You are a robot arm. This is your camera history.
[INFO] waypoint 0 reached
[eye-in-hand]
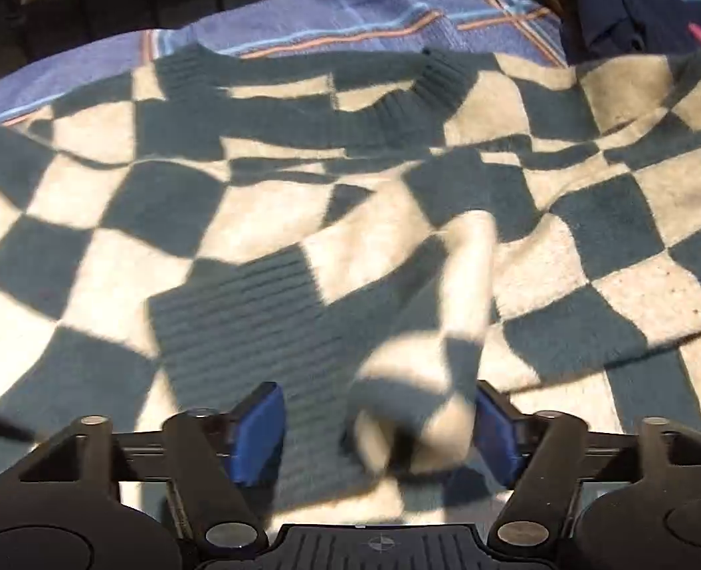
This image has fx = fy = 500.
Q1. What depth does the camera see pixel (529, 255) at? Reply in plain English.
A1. About 202mm from the camera.

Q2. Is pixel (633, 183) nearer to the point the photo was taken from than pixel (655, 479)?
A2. No

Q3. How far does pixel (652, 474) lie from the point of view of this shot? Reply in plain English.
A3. That's 66mm.

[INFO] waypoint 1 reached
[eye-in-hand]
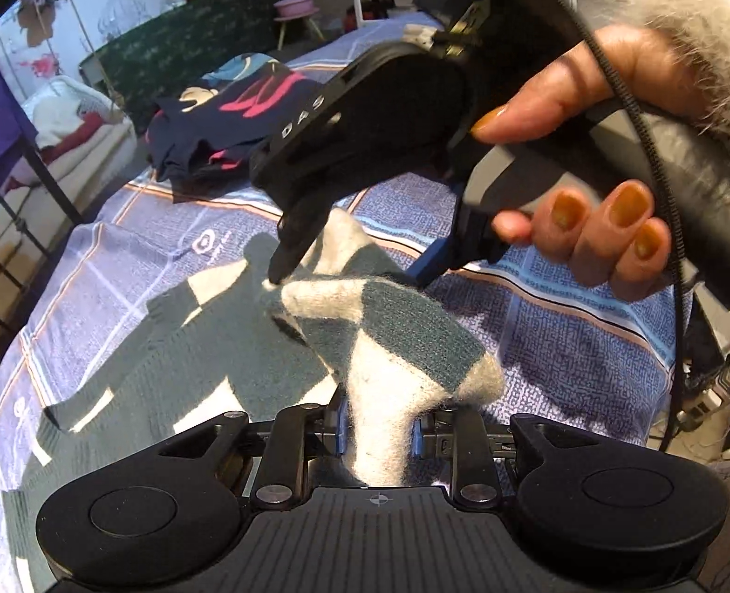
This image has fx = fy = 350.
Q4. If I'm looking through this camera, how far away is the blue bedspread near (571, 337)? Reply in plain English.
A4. 211mm.

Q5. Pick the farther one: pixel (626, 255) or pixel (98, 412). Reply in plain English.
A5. Pixel (98, 412) is farther.

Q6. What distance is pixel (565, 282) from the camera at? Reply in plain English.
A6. 231mm or so.

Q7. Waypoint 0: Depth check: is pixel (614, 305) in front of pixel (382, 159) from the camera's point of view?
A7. Yes

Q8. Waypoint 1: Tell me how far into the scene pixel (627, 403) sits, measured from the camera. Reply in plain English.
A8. Roughly 179mm.

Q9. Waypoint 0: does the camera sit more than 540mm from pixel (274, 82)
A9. No

